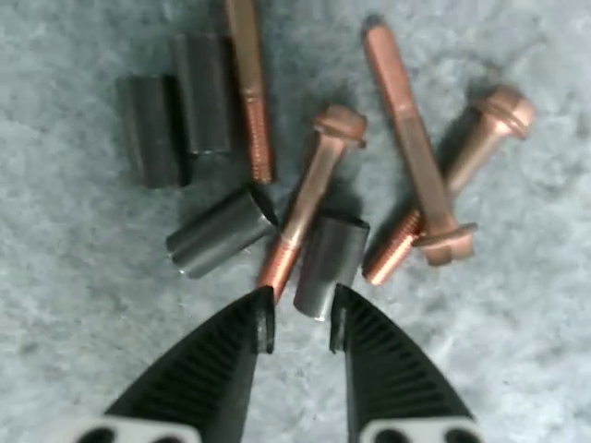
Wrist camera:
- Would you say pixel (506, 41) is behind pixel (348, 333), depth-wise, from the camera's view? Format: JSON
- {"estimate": true}
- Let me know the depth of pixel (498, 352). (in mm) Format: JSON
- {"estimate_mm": 152}
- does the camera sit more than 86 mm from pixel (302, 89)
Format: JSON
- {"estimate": true}
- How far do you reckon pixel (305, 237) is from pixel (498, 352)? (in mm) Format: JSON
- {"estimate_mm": 82}
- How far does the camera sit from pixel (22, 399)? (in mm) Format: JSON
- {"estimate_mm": 164}
